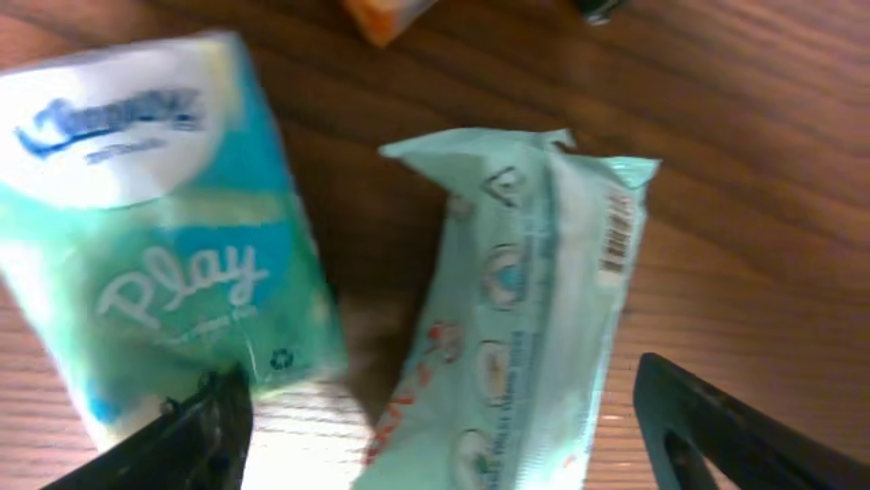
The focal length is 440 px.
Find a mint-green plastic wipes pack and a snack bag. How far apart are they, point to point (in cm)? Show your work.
Mint-green plastic wipes pack: at (484, 428), depth ~ 8.6 cm
Snack bag: at (158, 259), depth ~ 8.1 cm
Gap across the image ~ 6.9 cm
Depth gap = 8.6 - 8.1 = 0.5 cm
Total distance = sqrt(gap across the image**2 + depth gap**2) = sqrt(6.9**2 + 0.5**2) = 6.9 cm
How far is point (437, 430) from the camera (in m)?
0.096
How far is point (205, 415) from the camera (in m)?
0.079
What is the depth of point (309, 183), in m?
0.116
